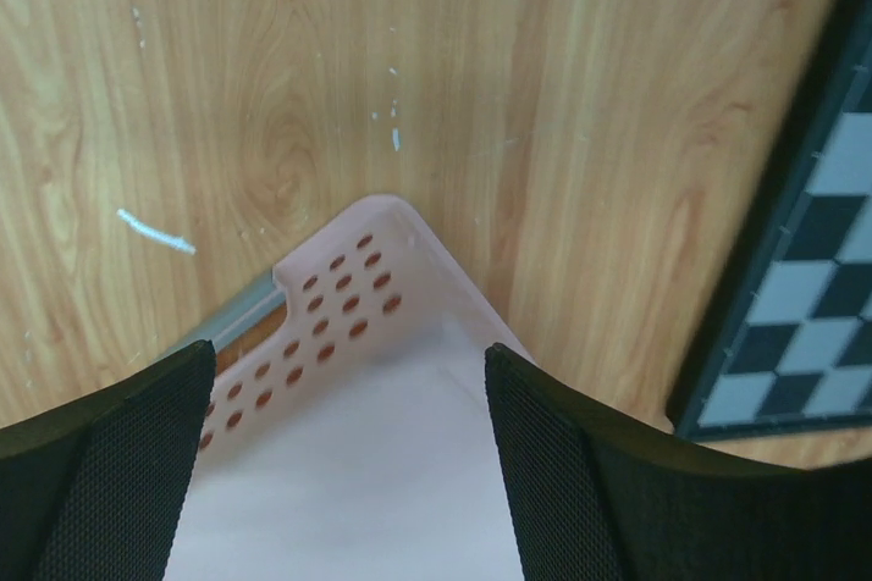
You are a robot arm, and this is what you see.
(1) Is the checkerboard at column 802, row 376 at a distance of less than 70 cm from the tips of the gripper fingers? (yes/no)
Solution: yes
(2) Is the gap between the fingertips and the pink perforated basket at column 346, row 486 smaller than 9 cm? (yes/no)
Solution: yes
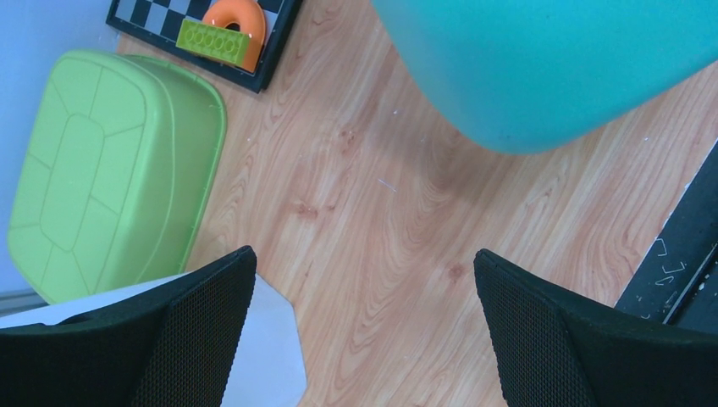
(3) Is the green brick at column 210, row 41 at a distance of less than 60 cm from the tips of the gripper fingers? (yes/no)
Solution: yes
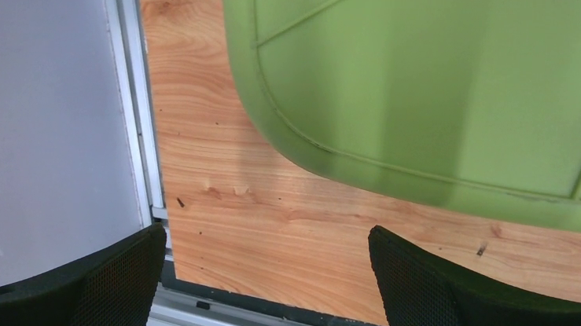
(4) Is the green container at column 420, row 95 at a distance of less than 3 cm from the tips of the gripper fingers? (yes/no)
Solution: no
